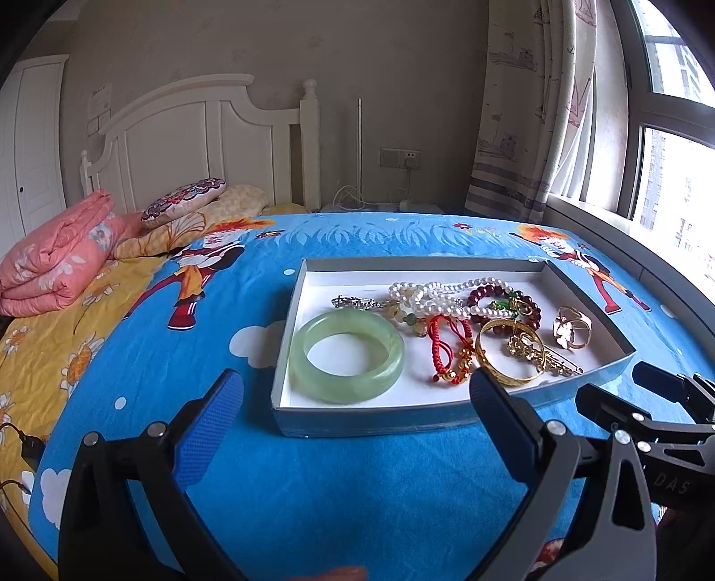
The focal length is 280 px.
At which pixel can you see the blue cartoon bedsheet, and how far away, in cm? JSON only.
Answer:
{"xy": [358, 492], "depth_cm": 11.7}

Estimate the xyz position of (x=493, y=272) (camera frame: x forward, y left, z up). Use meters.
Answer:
(0.287, -0.156, 0.025)

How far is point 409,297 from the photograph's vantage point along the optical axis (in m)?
0.236

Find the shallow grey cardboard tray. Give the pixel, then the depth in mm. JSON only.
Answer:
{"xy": [371, 423], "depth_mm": 136}

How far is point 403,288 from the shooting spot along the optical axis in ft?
0.814

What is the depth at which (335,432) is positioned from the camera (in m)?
0.140

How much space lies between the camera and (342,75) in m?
0.876

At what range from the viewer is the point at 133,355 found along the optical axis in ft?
0.611

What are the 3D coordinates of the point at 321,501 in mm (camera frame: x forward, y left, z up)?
(111, 18, -106)

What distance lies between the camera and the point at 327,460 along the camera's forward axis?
0.434ft

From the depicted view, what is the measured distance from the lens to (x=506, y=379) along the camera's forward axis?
0.166 metres

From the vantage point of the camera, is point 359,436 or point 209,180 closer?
point 359,436

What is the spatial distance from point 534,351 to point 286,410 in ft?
0.612

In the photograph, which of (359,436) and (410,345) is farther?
(410,345)

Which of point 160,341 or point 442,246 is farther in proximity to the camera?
point 442,246

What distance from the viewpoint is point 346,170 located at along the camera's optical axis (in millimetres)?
1105

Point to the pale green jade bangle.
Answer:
[346,355]

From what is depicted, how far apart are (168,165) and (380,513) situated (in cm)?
149.7

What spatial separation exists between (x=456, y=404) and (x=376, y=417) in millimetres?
44

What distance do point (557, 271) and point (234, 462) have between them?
35.7 cm
